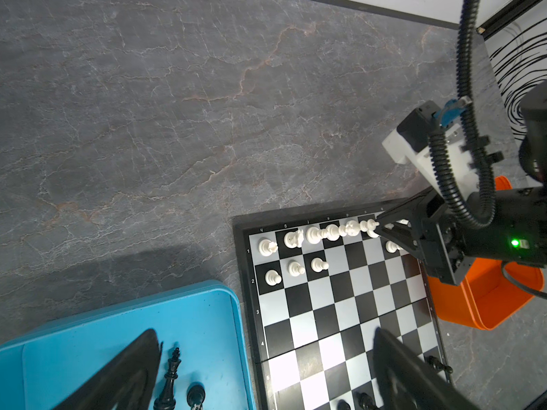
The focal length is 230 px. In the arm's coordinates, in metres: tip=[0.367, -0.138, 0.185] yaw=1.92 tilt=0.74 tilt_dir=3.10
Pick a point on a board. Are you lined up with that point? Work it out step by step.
Board: pixel (316, 316)
Where the gripper would land, going straight down: (213, 290)
Error right in the picture ≈ 0.121 m
Error up in the picture ≈ -0.032 m
Picture right, in the arm's axes = (cos(yaw), sin(yaw)) = (cos(1.92), sin(1.92)) = (-0.342, 0.940)
Picture up, in the arm's axes = (-sin(yaw), cos(yaw)) = (-0.940, -0.342)
Move = error right × picture right + error up × picture up = 0.121 × (-0.342, 0.940) + (-0.032) × (-0.940, -0.342) = (-0.011, 0.125) m
New position = tip + move = (0.367, -0.138) + (-0.011, 0.125) = (0.356, -0.013) m
Distance to move = √((-0.011)² + 0.125²) = 0.125 m
Lined up (within 0.02 m)? 0.125 ≥ 0.02, so no
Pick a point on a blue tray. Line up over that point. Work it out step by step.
Blue tray: pixel (28, 374)
Where the gripper would land, going straight down: (213, 290)
Error right in the picture ≈ -0.153 m
Error up in the picture ≈ -0.059 m
Picture right, in the arm's axes = (cos(yaw), sin(yaw)) = (cos(1.92), sin(1.92)) = (-0.342, 0.940)
Picture up, in the arm's axes = (-sin(yaw), cos(yaw)) = (-0.940, -0.342)
Move = error right × picture right + error up × picture up = -0.153 × (-0.342, 0.940) + (-0.059) × (-0.940, -0.342) = (0.108, -0.124) m
New position = tip + move = (0.367, -0.138) + (0.108, -0.124) = (0.475, -0.262) m
Distance to move = √(0.108² + (-0.124)²) = 0.164 m
Lined up already (within 0.02 m)? 0.164 ≥ 0.02, so no
